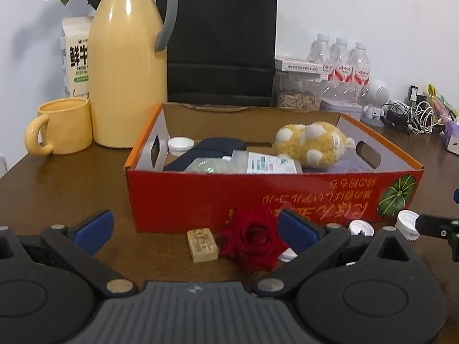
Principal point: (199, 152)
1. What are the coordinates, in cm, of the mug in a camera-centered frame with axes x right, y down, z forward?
(-21.4, -3.8, 37.4)
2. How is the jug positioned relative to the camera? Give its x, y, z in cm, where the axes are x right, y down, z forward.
(-10.1, -16.8, 35.7)
